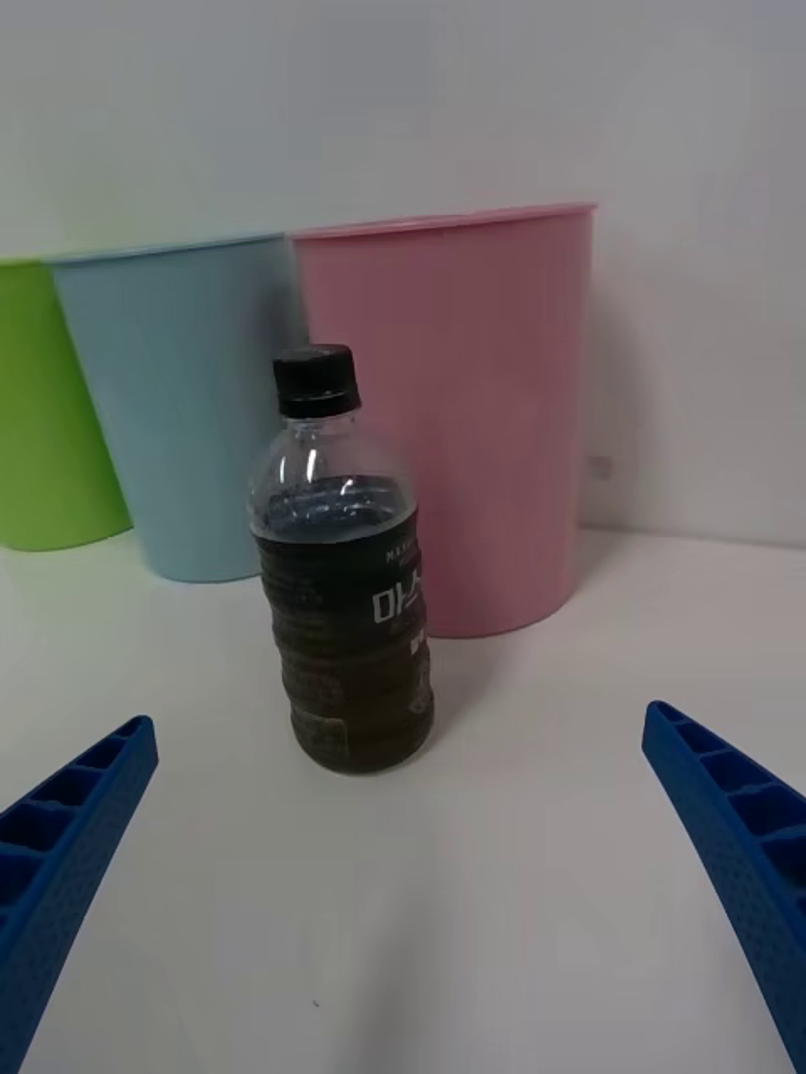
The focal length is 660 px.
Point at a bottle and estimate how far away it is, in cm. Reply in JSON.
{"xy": [343, 561], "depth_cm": 24.9}
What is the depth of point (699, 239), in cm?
38.8
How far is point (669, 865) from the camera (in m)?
0.244
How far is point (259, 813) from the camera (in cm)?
28.6
